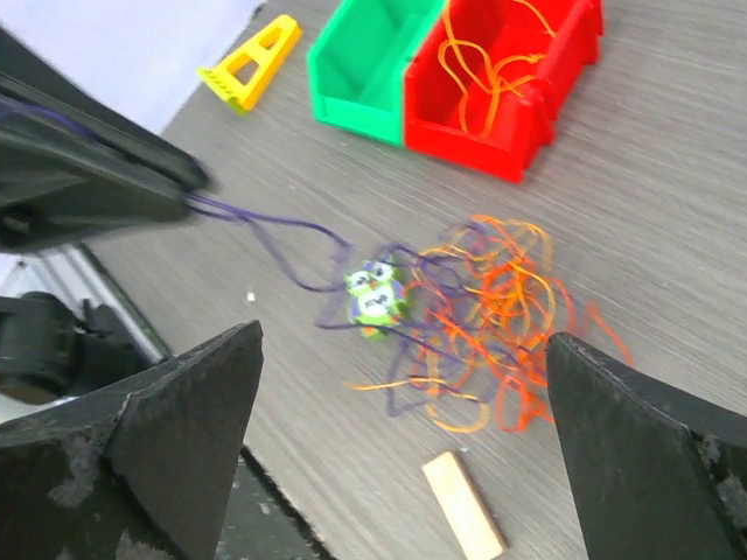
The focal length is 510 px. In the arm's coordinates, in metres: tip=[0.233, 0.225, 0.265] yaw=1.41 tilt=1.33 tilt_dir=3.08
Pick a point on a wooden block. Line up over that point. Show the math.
Wooden block: pixel (468, 518)
Spot straight below the gripper: (544, 440)
Gap right in the picture ≈ -0.055 m
Gap up in the picture ≈ -0.052 m
Picture right, in the arm's axes = (cos(yaw), sin(yaw)) = (cos(1.41), sin(1.41)) = (0.160, 0.987)
Picture up, in the arm's axes = (-sin(yaw), cos(yaw)) = (-0.987, 0.160)
Move = gap right * picture right + gap up * picture up = -0.055 * (0.160, 0.987) + (-0.052) * (-0.987, 0.160) = (0.043, -0.063) m
New position = tip + move = (0.233, 0.225) + (0.043, -0.063) = (0.276, 0.162) m
Distance to move = sqrt(0.043^2 + (-0.063)^2) = 0.076 m
Lined up already (within 0.02 m)? 0.076 >= 0.02, so no
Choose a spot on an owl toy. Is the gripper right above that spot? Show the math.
Owl toy: pixel (378, 303)
Spot straight below the gripper: (544, 440)
Gap right in the picture ≈ -0.124 m
Gap up in the picture ≈ 0.116 m
Picture right, in the arm's axes = (cos(yaw), sin(yaw)) = (cos(1.41), sin(1.41)) = (0.160, 0.987)
Picture up, in the arm's axes = (-sin(yaw), cos(yaw)) = (-0.987, 0.160)
Move = gap right * picture right + gap up * picture up = -0.124 * (0.160, 0.987) + 0.116 * (-0.987, 0.160) = (-0.134, -0.104) m
New position = tip + move = (0.233, 0.225) + (-0.134, -0.104) = (0.099, 0.121) m
Distance to move = sqrt((-0.134)^2 + (-0.104)^2) = 0.170 m
Lined up (within 0.02 m)? 0.170 >= 0.02, so no
